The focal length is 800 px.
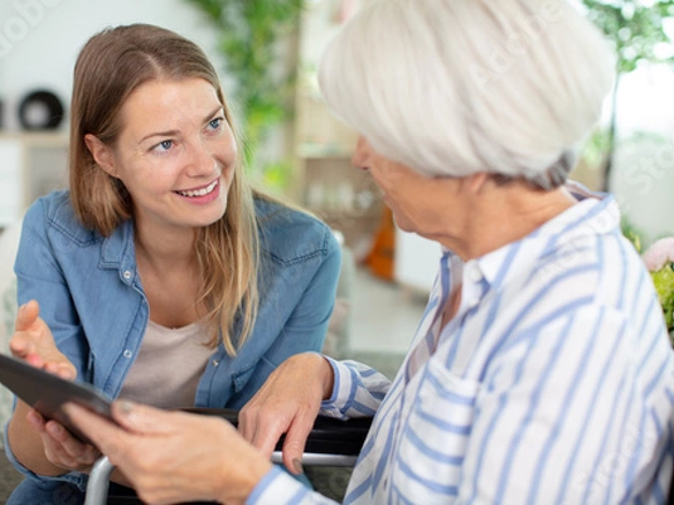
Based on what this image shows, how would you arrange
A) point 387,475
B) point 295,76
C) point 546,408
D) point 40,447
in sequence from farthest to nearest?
point 295,76
point 40,447
point 387,475
point 546,408

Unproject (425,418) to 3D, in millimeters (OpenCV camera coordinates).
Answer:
(92, 174, 843)

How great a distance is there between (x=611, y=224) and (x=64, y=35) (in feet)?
18.2

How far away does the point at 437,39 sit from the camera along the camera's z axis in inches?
30.7

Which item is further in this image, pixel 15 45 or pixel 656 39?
pixel 15 45

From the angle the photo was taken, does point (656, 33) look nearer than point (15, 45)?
Yes

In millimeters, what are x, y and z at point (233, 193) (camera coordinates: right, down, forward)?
(-186, -107, 1451)

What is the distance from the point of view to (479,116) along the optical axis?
0.76 meters

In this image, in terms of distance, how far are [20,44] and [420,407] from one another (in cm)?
558

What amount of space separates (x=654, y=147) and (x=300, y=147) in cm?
253

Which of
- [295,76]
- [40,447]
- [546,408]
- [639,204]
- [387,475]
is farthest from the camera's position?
[295,76]

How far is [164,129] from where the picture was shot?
1327mm

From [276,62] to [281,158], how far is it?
757 millimetres

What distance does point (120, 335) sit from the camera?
4.52 ft

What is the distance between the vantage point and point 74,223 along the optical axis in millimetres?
1433

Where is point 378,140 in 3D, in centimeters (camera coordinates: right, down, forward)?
(4, -11, 82)

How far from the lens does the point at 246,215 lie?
1.46m

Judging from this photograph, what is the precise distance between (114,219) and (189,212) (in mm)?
177

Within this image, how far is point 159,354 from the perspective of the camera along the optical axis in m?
1.45

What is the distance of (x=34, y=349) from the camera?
101 centimetres

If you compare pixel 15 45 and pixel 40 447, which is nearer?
pixel 40 447

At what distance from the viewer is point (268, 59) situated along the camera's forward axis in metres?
5.97

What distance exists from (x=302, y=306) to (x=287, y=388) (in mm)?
336
